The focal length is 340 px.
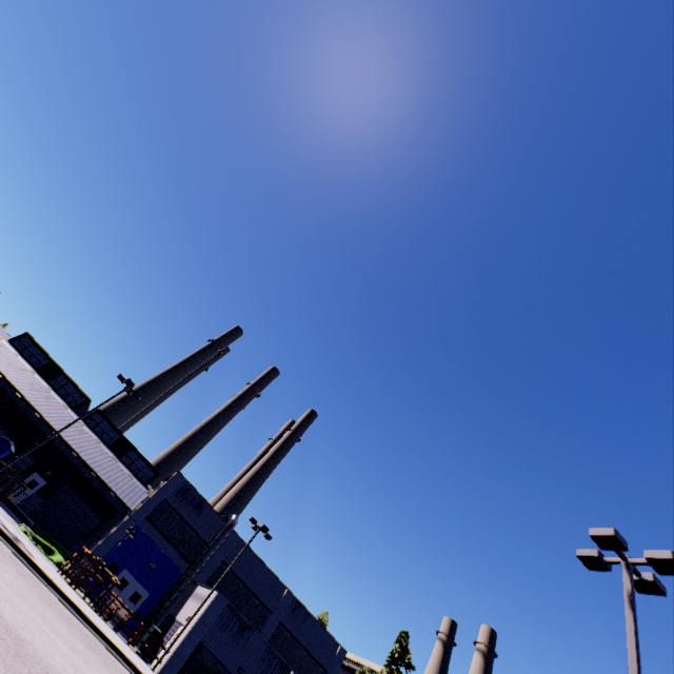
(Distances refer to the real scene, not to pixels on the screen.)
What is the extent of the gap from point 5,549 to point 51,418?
18963mm

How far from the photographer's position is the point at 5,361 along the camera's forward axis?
32.2 metres

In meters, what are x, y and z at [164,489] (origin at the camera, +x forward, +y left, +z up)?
(31.52, 16.10, -14.23)

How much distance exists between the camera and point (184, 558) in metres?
30.3

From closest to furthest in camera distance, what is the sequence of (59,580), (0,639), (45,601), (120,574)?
(0,639), (45,601), (59,580), (120,574)

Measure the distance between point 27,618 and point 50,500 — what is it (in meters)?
29.5

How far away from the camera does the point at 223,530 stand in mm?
31859

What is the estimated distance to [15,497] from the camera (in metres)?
29.0

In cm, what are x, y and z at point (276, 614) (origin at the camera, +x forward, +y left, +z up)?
(3206, 576, -2640)

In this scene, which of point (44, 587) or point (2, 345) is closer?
point (44, 587)

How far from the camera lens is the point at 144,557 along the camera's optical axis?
28812 millimetres

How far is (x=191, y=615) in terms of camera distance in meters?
24.5

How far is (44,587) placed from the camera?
16203mm

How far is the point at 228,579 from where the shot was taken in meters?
31.5

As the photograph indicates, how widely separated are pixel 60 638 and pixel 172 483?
21.6 metres

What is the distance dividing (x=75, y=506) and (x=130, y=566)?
10.5m

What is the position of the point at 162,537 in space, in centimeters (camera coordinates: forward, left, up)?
(3006, 1555, -1790)

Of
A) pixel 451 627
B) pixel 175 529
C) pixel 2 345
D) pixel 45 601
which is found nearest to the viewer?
pixel 45 601

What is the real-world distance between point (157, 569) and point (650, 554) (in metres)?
34.1

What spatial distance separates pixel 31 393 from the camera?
104 feet

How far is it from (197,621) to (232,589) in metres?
9.73

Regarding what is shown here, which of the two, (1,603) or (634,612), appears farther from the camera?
(1,603)

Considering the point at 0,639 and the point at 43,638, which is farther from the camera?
the point at 43,638
